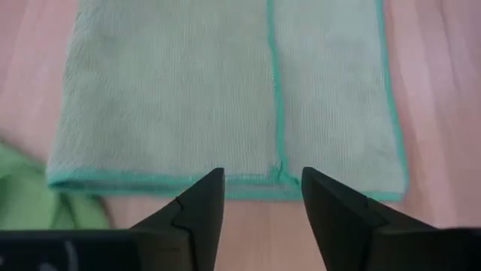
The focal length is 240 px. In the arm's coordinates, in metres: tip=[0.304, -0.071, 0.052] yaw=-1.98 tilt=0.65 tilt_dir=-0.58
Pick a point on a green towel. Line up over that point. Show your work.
Green towel: at (236, 85)
Spot straight below the gripper: (246, 190)
Offset right in the image ≈ -0.007 m
Offset up in the image ≈ 0.077 m
Image right, in the arm's axes = (cos(yaw), sin(yaw)) = (cos(-1.98), sin(-1.98)) = (-0.398, -0.917)
Image up, in the arm's axes = (-sin(yaw), cos(yaw)) = (0.917, -0.398)
Move = offset right × image right + offset up × image up = -0.007 × (-0.398, -0.917) + 0.077 × (0.917, -0.398) = (0.073, -0.024) m
New position = tip + move = (0.304, -0.071) + (0.073, -0.024) = (0.377, -0.095) m
Distance to move = √(0.073² + (-0.024)²) = 0.077 m
Lined up before moving (within 0.02 m)? 0.077 ≥ 0.02, so no
